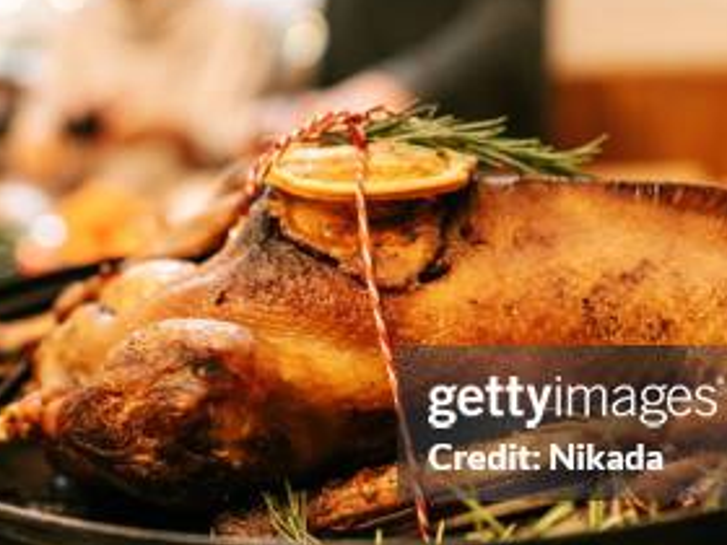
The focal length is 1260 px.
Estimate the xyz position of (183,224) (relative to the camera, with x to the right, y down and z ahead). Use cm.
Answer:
(-11, -3, 76)

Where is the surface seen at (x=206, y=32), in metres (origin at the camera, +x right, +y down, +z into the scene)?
(-0.34, -0.52, 2.70)

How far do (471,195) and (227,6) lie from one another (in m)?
2.19

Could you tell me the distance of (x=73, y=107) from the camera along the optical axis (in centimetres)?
235

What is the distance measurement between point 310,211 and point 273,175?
0.03m

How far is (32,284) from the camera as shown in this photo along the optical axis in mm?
858

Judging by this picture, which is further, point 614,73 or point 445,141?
point 614,73

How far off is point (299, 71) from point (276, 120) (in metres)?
1.29

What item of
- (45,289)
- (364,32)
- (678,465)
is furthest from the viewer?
(364,32)

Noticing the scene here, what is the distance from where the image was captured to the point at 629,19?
134 inches

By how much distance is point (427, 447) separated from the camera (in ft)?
1.93

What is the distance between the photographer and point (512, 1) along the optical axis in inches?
99.4

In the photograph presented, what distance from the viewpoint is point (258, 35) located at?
8.87 feet

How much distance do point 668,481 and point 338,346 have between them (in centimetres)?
16

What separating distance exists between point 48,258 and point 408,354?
3.22 feet

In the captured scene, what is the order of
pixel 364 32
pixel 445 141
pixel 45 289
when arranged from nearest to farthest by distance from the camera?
pixel 445 141 < pixel 45 289 < pixel 364 32

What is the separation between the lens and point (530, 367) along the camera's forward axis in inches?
23.5

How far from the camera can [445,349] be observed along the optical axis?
59 centimetres

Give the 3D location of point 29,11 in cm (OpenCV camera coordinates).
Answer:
(-119, -93, 438)

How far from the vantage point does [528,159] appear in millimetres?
727

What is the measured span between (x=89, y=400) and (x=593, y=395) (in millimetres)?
235

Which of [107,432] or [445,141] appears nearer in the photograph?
[107,432]
